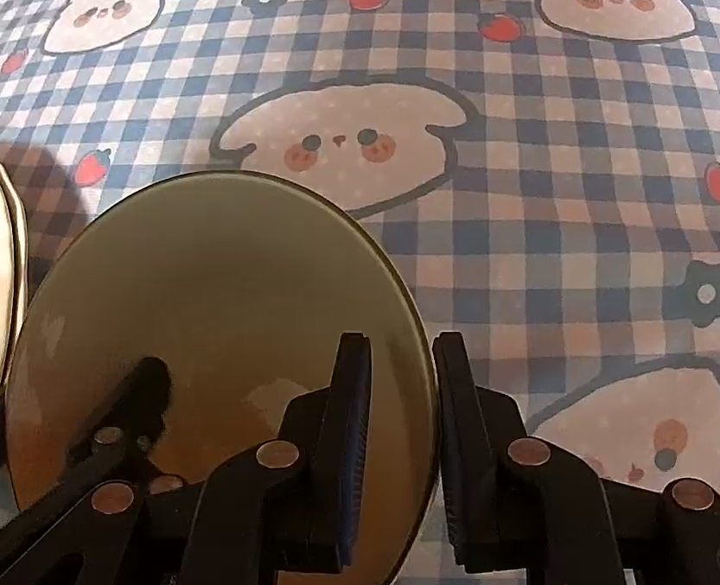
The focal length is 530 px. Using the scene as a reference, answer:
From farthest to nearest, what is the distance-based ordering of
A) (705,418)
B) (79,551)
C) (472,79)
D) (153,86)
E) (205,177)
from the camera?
1. (153,86)
2. (472,79)
3. (705,418)
4. (205,177)
5. (79,551)

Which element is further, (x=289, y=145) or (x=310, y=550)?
(x=289, y=145)

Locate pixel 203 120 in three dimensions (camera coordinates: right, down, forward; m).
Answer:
(-0.081, -0.085, 0.253)

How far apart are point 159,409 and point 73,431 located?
2.8 centimetres

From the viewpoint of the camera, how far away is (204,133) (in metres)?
0.25

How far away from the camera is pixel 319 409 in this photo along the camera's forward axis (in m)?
0.09

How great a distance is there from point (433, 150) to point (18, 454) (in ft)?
0.66

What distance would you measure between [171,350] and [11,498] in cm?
15.1

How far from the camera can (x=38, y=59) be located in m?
0.29

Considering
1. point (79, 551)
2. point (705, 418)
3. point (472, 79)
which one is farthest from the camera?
point (472, 79)

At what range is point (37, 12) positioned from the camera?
1.041 ft

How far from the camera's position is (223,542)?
0.06 meters

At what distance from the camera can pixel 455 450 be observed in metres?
0.08

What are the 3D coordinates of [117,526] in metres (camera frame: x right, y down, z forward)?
(-0.035, 0.035, 0.066)

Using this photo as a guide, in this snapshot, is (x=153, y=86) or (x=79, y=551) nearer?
(x=79, y=551)

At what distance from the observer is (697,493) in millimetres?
64

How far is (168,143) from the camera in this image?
25.1cm

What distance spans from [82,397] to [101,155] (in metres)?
0.17

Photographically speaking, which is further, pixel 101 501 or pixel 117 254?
pixel 117 254

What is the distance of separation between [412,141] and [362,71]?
5.1 cm

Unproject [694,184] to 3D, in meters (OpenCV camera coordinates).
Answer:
(0.154, -0.046, 0.207)

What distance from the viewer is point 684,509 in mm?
62
